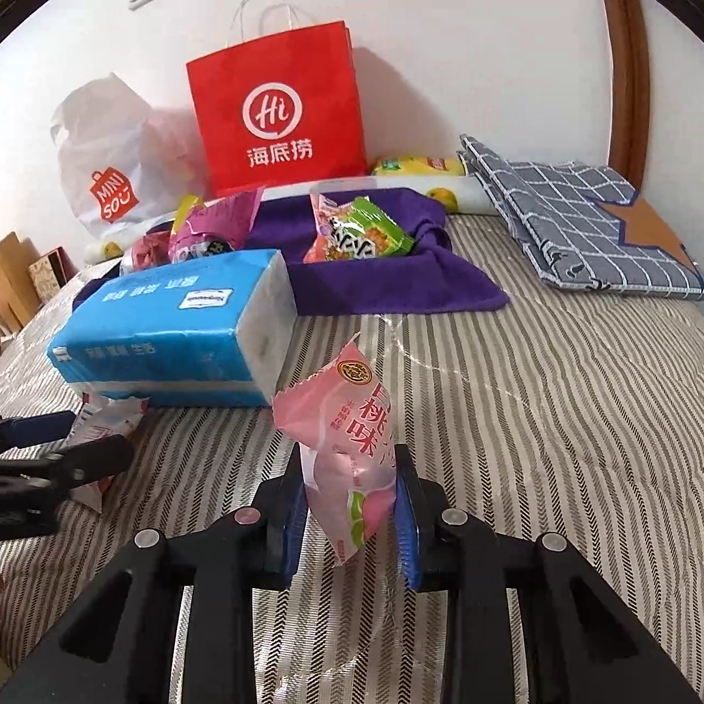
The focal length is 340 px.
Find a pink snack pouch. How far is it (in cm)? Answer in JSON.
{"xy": [337, 414], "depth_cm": 9.8}
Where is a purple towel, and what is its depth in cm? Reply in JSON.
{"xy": [430, 279], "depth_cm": 20.6}
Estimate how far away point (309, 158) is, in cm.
37.8
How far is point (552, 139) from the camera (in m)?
0.39
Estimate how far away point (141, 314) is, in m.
0.15
